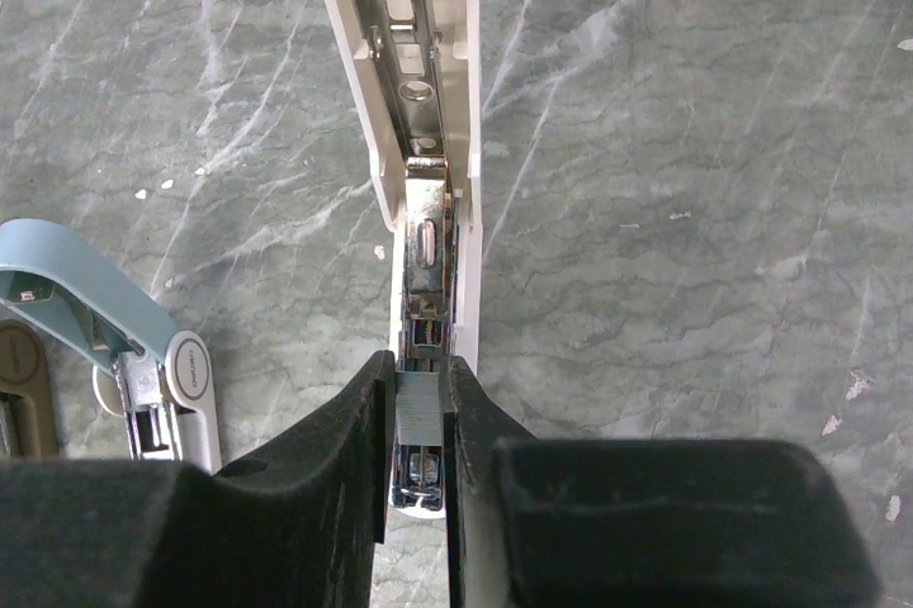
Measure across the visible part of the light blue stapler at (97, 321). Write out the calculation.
Actual size ≈ 9.8 cm
Edge pixels: (9, 222), (219, 457)
Size in pixels = √((219 - 9)² + (457 - 222)²) = 315 px
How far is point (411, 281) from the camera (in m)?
0.155
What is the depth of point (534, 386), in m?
0.188
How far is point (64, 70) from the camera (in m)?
0.210
